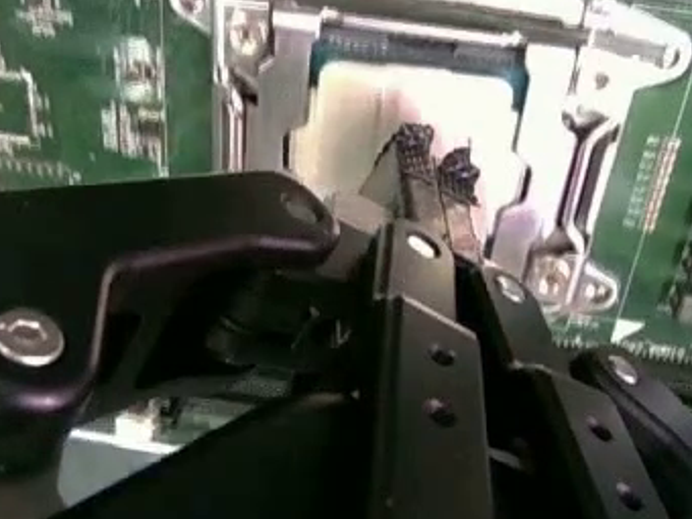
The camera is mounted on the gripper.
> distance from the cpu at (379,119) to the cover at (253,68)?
2.8 centimetres
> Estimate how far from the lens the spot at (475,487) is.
7.4 centimetres
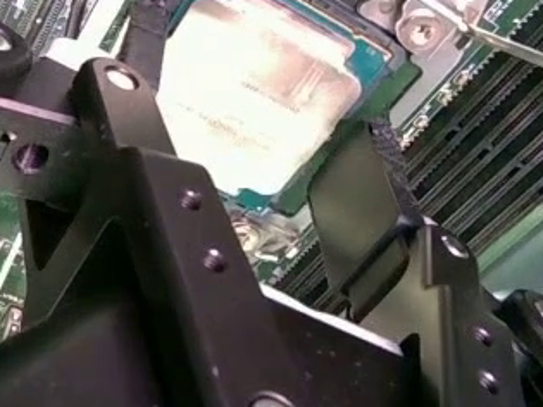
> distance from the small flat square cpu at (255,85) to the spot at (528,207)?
8.2 centimetres
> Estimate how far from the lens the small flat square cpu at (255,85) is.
14.9 centimetres
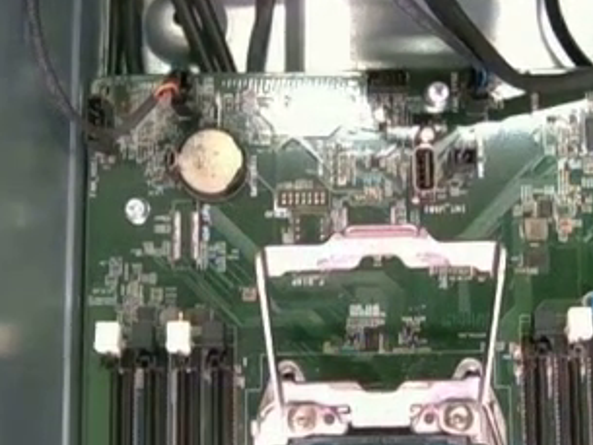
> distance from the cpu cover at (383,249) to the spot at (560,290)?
5.6 centimetres
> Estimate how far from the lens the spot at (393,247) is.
23.2 centimetres
